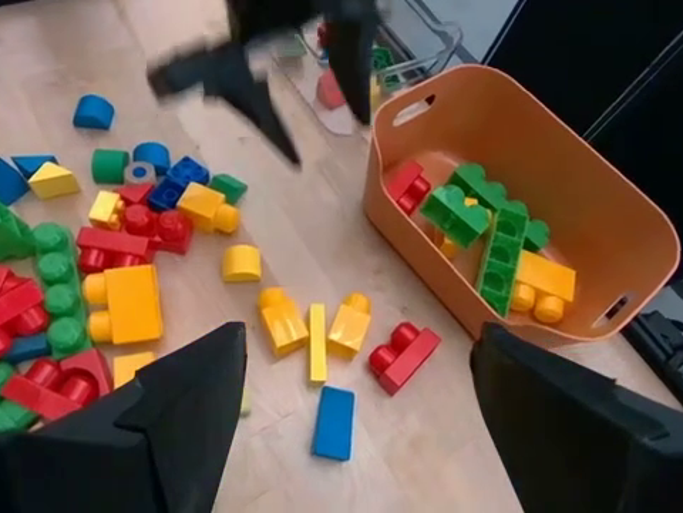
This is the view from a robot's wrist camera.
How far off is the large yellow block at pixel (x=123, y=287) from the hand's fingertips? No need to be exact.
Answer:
0.33 metres
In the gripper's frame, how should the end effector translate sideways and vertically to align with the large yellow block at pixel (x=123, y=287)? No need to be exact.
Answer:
left: 0.18 metres, down: 0.10 metres
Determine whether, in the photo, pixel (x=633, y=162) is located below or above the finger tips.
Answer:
above
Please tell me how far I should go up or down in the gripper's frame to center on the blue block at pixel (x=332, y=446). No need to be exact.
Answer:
down: 0.22 metres
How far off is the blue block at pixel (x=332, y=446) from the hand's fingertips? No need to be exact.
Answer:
0.30 metres
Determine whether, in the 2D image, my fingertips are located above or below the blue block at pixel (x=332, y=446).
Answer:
above
